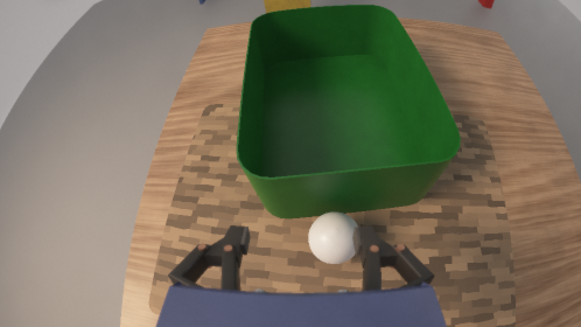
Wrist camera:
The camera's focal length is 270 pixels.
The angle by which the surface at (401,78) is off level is 90 degrees.
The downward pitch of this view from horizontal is 59 degrees.
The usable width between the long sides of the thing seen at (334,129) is 22.0cm.
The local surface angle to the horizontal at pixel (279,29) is 90 degrees.
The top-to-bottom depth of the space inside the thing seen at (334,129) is 10.7cm.
